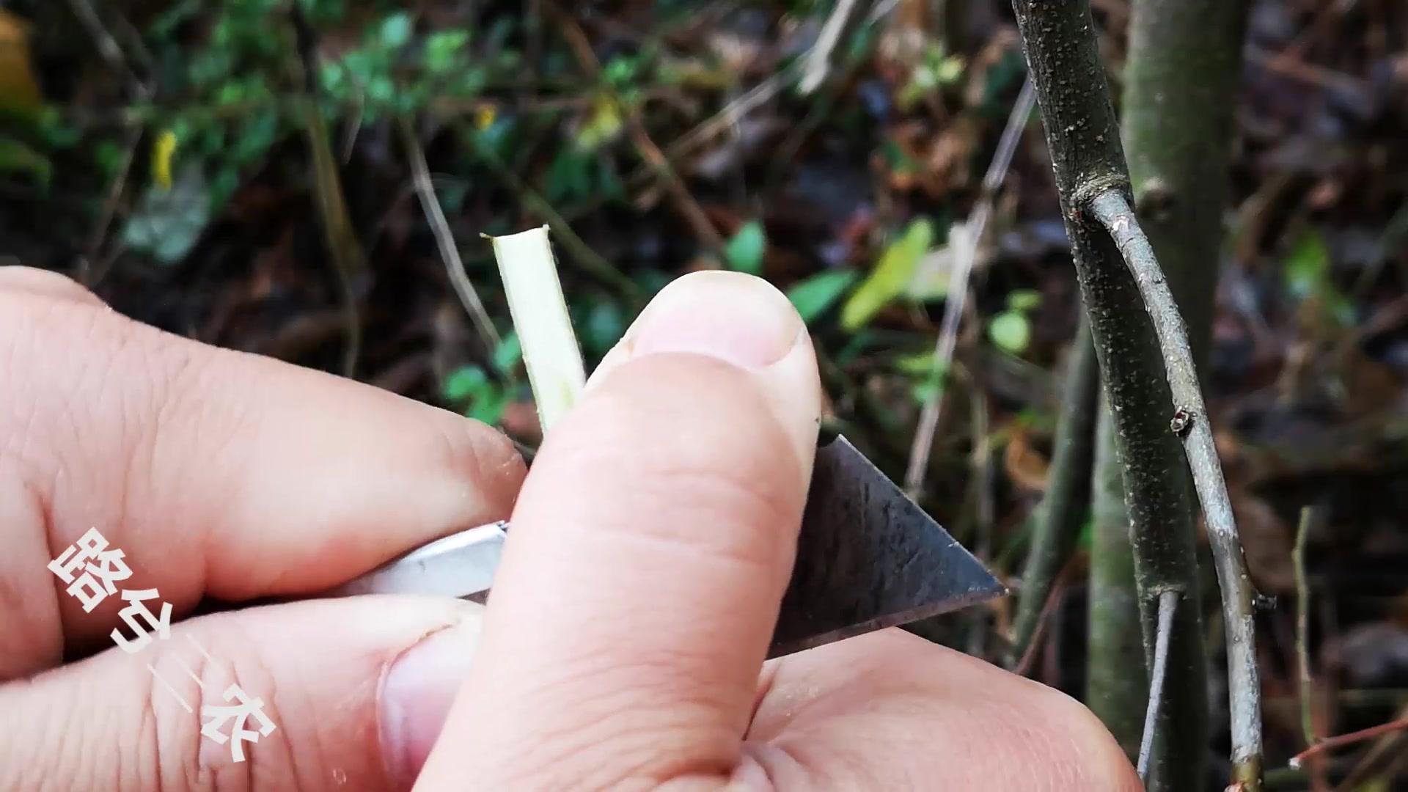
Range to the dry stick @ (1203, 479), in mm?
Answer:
around 230 mm
